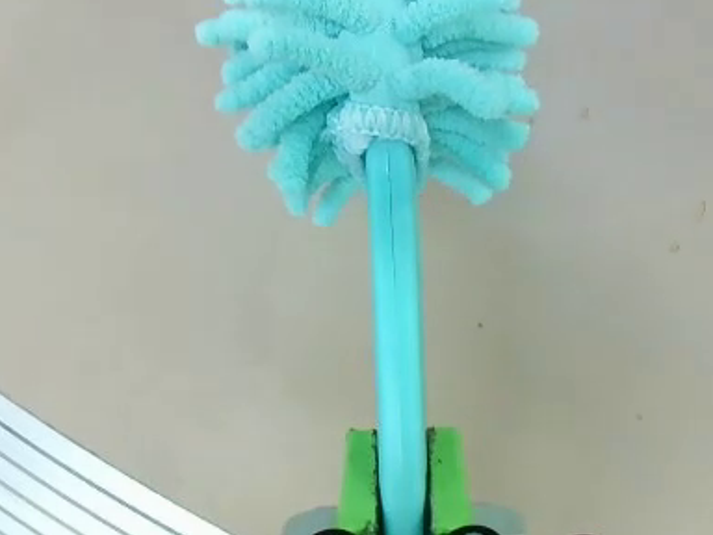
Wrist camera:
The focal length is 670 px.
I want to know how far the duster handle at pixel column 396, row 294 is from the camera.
around 12.2 cm
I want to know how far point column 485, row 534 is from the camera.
around 10.4 cm
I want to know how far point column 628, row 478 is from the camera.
around 34.1 cm
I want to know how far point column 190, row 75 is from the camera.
around 31.2 cm
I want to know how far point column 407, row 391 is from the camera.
around 12.0 cm
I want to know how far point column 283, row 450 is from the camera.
around 34.9 cm
